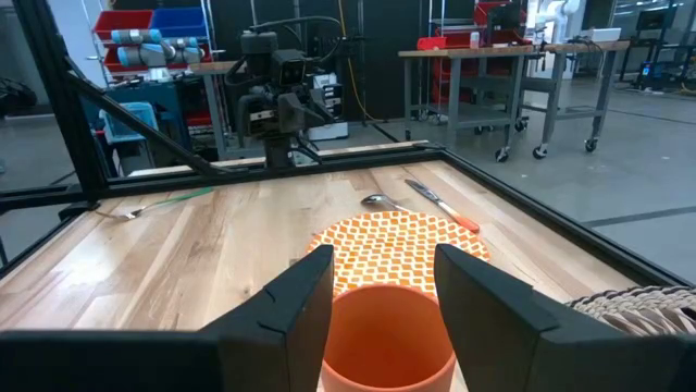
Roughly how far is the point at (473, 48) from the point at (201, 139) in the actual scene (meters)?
Around 2.39 m.
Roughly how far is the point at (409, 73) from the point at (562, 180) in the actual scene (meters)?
Around 2.17 m.
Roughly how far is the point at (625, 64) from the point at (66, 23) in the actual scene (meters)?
Around 8.59 m.
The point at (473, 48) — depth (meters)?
Around 2.90 m.
